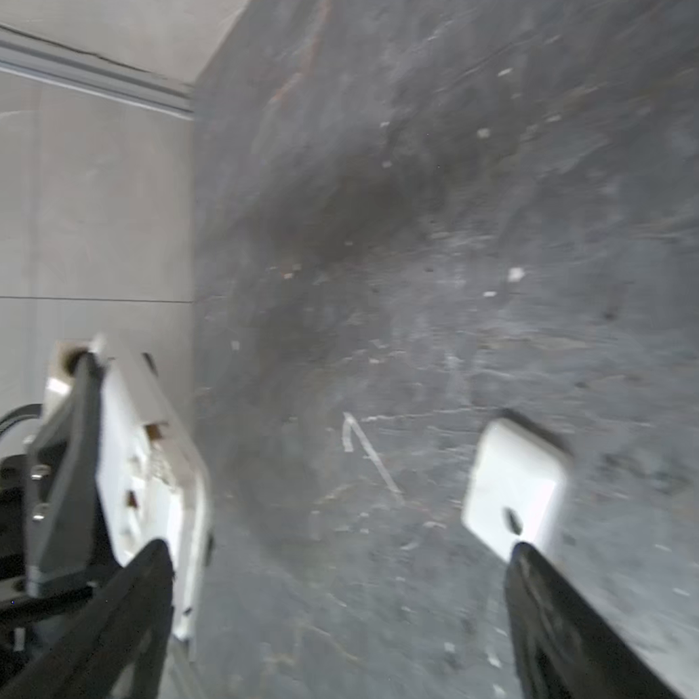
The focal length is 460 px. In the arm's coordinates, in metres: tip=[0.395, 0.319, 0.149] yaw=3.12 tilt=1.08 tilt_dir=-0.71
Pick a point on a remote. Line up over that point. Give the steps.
Remote: pixel (515, 484)
Going straight down, the gripper lands at: (628, 471)
Gap right in the picture ≈ -0.041 m
Gap up in the picture ≈ -0.011 m
Picture right, in the arm's axes = (cos(yaw), sin(yaw)) = (cos(3.12), sin(3.12)) = (-1.000, 0.022)
Picture up, in the arm's axes = (-sin(yaw), cos(yaw)) = (-0.022, -1.000)
Move = gap right · picture right + gap up · picture up = -0.041 · (-1.000, 0.022) + (-0.011) · (-0.022, -1.000) = (0.041, 0.010) m
Goal = tip + move = (0.395, 0.319) + (0.041, 0.010) = (0.436, 0.329) m
Length of the move = √(0.041² + 0.010²) = 0.042 m
Lined up already (within 0.02 m)? 0.042 ≥ 0.02, so no
